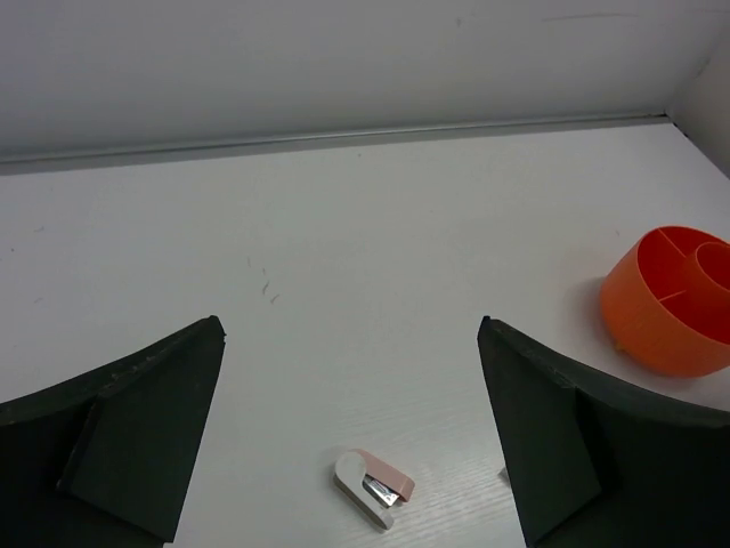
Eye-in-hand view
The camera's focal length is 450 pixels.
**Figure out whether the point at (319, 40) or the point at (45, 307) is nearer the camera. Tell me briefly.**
Looks like the point at (45, 307).

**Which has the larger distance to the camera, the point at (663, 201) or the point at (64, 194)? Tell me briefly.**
The point at (663, 201) is farther.

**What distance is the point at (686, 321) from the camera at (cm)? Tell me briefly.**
Somewhere near 45.4 cm.

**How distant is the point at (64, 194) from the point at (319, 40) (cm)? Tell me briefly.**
I'd say 37.1 cm.

